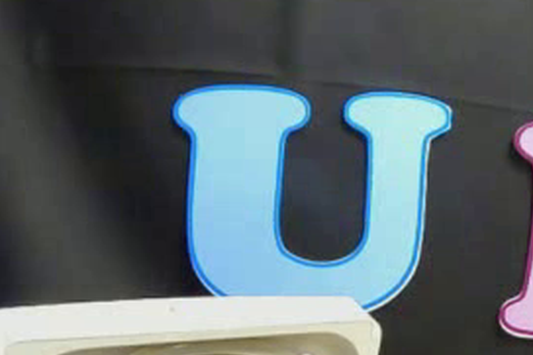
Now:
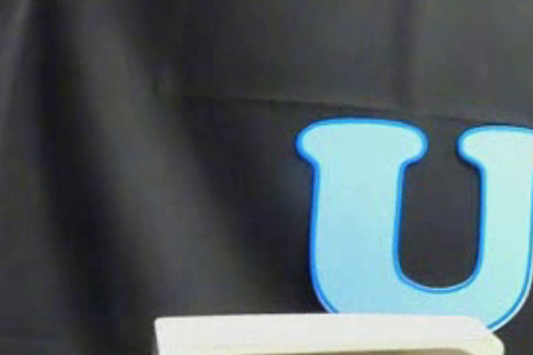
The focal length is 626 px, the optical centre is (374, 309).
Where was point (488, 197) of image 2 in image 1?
[375, 165]
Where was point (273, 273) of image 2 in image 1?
[150, 250]
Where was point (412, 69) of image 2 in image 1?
[298, 34]
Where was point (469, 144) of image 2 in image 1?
[355, 110]
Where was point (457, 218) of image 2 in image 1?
[342, 188]
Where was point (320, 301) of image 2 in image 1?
[198, 278]
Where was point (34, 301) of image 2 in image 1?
out of view
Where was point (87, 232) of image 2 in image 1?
out of view
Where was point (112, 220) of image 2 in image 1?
out of view
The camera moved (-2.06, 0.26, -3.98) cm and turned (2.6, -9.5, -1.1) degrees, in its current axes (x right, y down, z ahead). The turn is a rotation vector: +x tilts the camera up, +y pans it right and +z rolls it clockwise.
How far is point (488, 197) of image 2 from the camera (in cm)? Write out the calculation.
Match in image 1: (375, 165)
Lens distortion: too large to triangulate
Depth ≈ 76.9 cm
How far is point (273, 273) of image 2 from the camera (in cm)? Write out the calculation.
Match in image 1: (150, 250)
Lens distortion: too large to triangulate
Depth ≈ 78.8 cm
